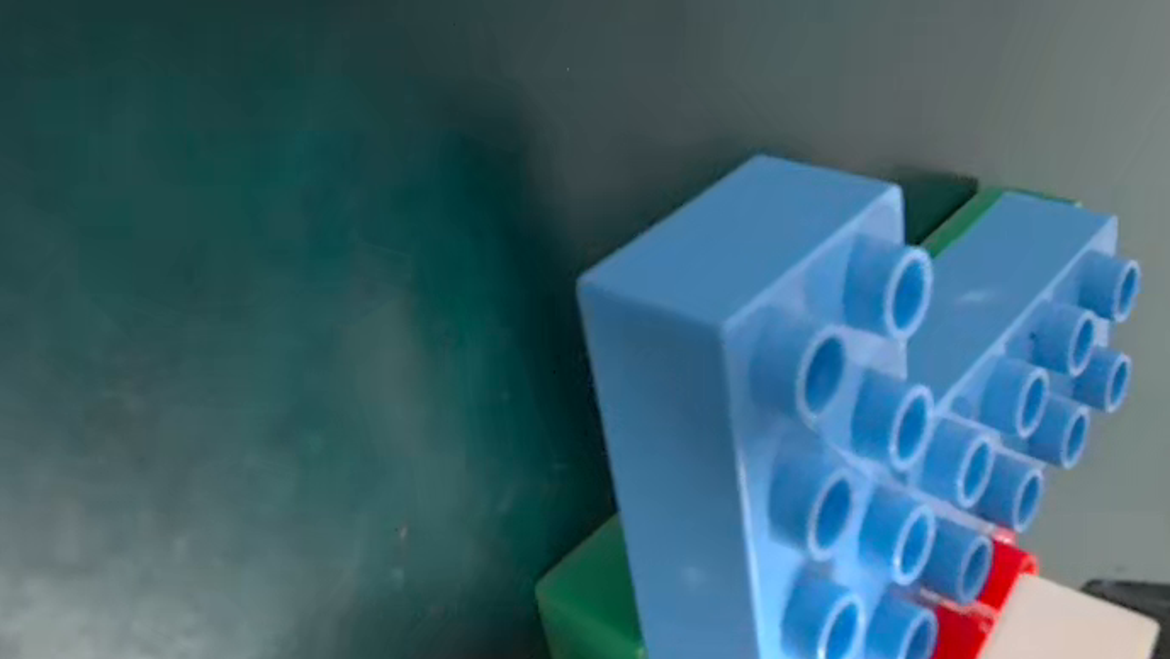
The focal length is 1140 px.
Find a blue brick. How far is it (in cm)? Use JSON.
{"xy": [748, 315], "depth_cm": 10.4}
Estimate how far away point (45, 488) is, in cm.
9.4
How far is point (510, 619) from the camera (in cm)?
14.4
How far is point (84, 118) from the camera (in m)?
0.09
